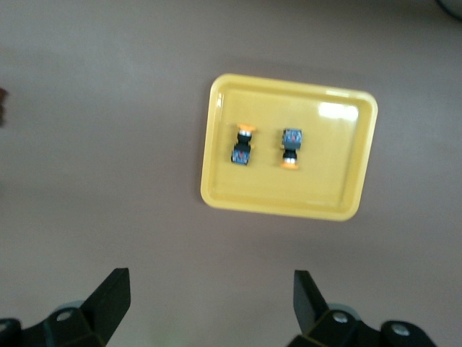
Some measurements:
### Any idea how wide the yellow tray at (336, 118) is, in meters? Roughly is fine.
0.33 meters

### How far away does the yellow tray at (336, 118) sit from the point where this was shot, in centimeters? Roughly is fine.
58 centimeters

